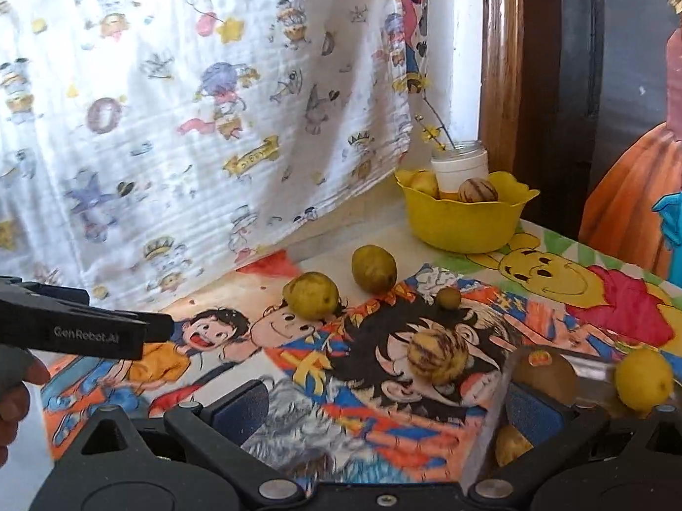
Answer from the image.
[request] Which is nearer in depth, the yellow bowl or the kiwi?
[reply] kiwi
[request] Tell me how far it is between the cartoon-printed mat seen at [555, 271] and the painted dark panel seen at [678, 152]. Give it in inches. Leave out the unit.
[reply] 16.8
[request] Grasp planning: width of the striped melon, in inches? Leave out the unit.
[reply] 2.1
